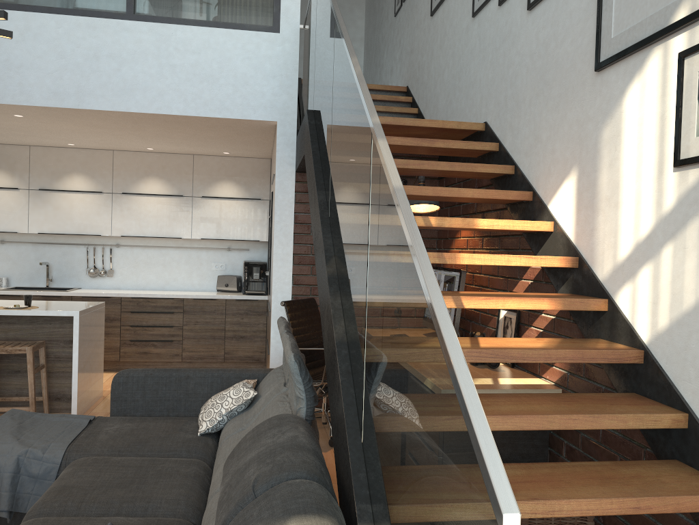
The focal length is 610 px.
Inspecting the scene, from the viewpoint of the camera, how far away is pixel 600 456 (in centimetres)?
261

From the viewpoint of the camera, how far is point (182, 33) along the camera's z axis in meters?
4.73

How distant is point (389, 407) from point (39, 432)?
2.31 metres

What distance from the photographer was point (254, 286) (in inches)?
267

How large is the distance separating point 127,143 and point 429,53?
315 cm

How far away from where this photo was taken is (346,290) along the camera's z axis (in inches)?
87.0

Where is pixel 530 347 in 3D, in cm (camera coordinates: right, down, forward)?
(69, 32, 230)

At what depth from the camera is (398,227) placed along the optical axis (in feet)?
4.65

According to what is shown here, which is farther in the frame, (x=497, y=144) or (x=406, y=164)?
(x=497, y=144)

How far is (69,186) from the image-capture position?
660cm

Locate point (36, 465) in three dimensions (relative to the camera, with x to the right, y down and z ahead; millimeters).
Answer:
(-1439, 930, 2783)

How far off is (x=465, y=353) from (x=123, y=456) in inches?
68.3

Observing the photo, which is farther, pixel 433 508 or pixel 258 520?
pixel 258 520

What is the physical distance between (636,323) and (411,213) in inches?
57.8

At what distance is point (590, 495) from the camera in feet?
5.83

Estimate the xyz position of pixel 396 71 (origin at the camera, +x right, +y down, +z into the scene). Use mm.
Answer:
(527, -2149, 6818)

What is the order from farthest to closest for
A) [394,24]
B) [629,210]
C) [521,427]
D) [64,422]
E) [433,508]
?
[394,24]
[64,422]
[629,210]
[521,427]
[433,508]

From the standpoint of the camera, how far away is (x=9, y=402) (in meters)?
4.82

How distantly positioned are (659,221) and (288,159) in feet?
10.4

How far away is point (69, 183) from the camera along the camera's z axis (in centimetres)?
660

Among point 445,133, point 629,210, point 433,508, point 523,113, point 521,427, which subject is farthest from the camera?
point 445,133

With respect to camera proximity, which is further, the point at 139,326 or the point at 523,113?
the point at 139,326

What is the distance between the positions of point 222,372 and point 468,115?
2.49 metres
